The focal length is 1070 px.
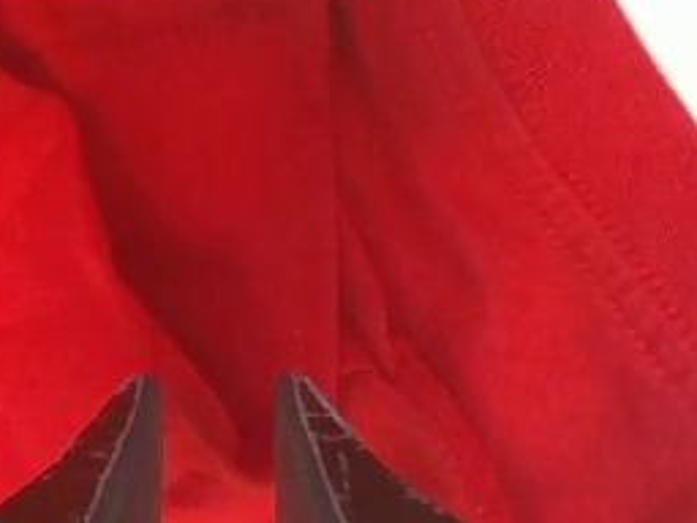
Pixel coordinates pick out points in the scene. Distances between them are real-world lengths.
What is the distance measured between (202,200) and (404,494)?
0.076 m

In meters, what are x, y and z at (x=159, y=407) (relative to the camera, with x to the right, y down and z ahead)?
(-0.027, 0.021, 0.150)

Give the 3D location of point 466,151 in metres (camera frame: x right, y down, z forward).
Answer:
(0.017, -0.016, 0.162)

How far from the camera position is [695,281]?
0.547 feet

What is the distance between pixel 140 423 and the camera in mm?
132

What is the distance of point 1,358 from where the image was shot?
17.6 cm

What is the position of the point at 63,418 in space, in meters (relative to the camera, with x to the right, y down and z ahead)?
(-0.048, 0.027, 0.176)

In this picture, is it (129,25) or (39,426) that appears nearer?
(129,25)

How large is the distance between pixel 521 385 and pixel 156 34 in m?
0.081

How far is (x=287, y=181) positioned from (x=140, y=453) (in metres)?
0.052

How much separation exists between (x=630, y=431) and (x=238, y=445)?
2.48 inches

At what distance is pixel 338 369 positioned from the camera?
0.172m

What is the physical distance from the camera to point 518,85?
0.515 ft

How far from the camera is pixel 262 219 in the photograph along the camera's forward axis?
16.5cm

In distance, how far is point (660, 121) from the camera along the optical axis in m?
0.159

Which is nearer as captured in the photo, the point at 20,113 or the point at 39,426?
the point at 20,113

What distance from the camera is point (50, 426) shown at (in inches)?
6.98

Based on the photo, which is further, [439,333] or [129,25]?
[439,333]

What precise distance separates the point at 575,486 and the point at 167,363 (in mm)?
71

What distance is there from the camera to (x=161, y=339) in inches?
6.65

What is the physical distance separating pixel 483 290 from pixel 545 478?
36 millimetres
